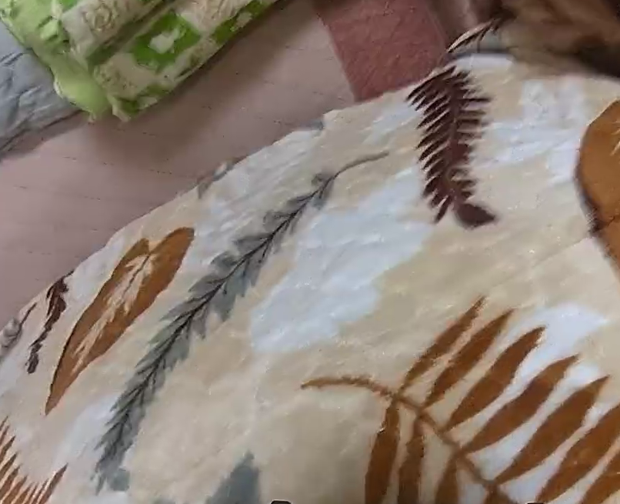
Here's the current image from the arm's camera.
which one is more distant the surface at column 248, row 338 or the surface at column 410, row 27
That's the surface at column 410, row 27.

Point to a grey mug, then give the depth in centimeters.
This photo doesn't show any grey mug.

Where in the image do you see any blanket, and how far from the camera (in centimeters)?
column 549, row 322, 17.6 cm

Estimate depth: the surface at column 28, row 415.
Roughly 32.7 cm from the viewpoint.

